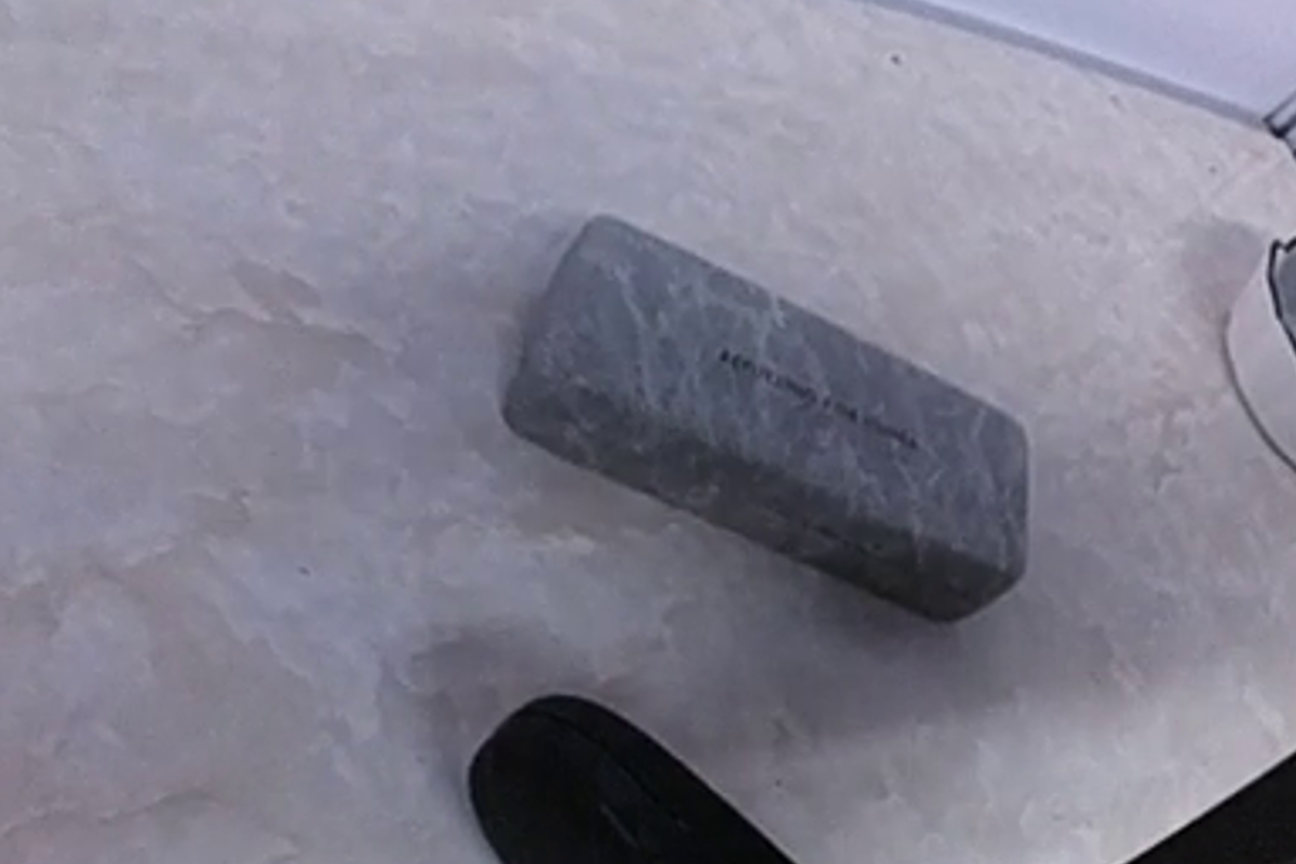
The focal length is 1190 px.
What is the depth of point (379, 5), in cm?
37.7
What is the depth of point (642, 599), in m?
0.326
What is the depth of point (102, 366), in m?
0.270
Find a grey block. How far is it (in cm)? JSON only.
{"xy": [673, 379], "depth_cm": 32.1}
